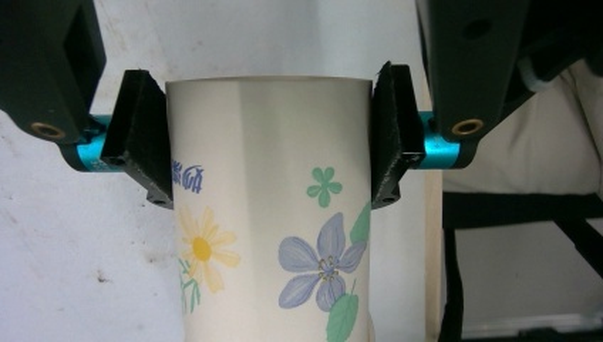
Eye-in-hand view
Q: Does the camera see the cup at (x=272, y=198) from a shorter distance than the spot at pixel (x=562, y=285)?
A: Yes
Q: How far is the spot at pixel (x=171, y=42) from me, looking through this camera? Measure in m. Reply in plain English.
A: Looks like 0.170 m.
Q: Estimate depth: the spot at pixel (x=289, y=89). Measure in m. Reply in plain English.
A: 0.070 m or so.
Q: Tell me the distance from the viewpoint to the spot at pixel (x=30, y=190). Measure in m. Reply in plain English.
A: It's about 0.212 m away.
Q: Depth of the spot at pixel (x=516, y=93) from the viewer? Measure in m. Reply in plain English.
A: Around 0.065 m.
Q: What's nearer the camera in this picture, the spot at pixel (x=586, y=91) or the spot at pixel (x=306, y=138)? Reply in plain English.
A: The spot at pixel (x=306, y=138), I think.
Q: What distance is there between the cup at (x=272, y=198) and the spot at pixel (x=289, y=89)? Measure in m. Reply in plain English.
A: ~0.025 m
